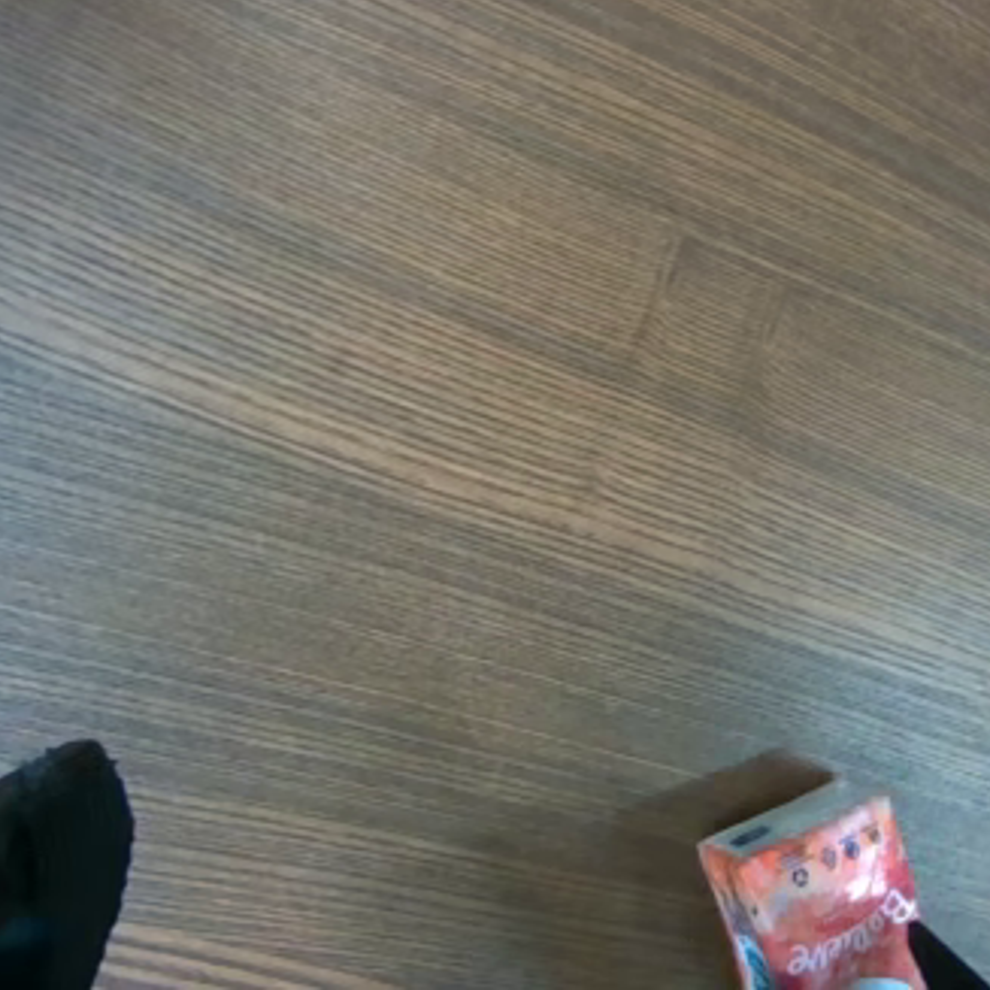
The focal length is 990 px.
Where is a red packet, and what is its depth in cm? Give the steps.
Location: (809, 870)
Edges: (729, 935), (910, 875)
Span in pixels = sqrt((910 - 729)**2 + (935 - 875)**2) = 191 px
Physical span ~ 5.3 cm
Distance = focal length * physical span / span in pixels = 990 * 5.3 / 191 = 27.5 cm
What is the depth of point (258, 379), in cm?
25.0
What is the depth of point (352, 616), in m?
0.256
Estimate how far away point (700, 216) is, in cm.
29.4
